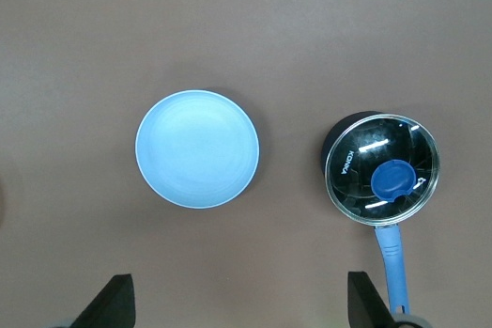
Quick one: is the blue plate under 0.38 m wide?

Yes

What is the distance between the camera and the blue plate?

Approx. 0.613 m

